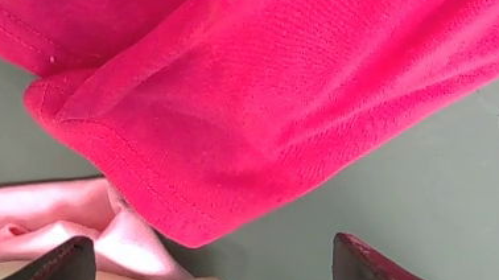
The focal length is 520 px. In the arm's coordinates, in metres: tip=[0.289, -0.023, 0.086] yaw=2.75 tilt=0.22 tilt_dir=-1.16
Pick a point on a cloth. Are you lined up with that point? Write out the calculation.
Cloth: at (231, 28)
Spot straight below the gripper: (236, 133)
Error right in the picture ≈ -0.002 m
Error up in the picture ≈ 0.042 m
Picture right, in the arm's axes = (cos(yaw), sin(yaw)) = (cos(2.75), sin(2.75)) = (-0.924, 0.382)
Picture up, in the arm's axes = (-sin(yaw), cos(yaw)) = (-0.382, -0.924)
Move = error right × picture right + error up × picture up = -0.002 × (-0.924, 0.382) + 0.042 × (-0.382, -0.924) = (-0.014, -0.040) m
Goal = tip + move = (0.289, -0.023) + (-0.014, -0.040) = (0.275, -0.063) m
Length of the move = √((-0.014)² + (-0.040)²) = 0.042 m
Lined up (within 0.02 m)? 0.042 ≥ 0.02, so no
